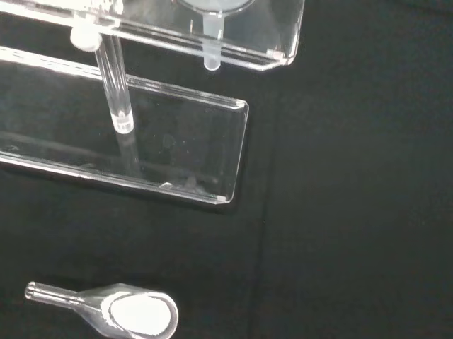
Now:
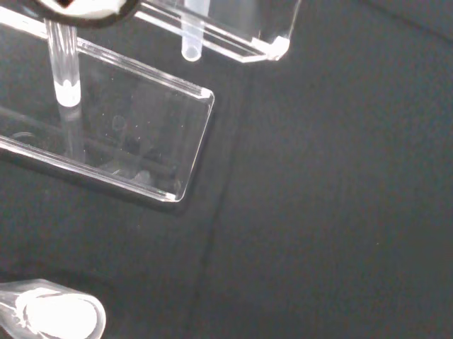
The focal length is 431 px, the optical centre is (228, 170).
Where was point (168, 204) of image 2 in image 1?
[220, 205]
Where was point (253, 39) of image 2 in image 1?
[268, 50]
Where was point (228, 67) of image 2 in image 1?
[258, 78]
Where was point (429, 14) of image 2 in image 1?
out of view
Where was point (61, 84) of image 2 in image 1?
[117, 115]
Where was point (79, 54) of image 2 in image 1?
[128, 88]
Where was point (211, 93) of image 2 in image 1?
[245, 103]
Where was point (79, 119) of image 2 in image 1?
[135, 143]
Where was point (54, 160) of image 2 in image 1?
[119, 180]
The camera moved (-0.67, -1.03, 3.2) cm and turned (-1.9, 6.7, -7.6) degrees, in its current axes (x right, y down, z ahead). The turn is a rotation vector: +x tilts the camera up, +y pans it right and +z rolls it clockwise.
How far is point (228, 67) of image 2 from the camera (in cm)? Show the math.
In image 1: (258, 78)
Lens distortion: small
With the camera's turn undone = (258, 78) rotated by (1.9, -6.7, 7.6) degrees = (221, 65)
Parallax in x = 221 - 228 = -7 px, too small to triangulate
Depth by eye ≈ 36.4 cm
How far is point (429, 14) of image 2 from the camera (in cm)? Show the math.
In image 1: out of view, so can't triangulate
Depth by eye ≈ 45.6 cm
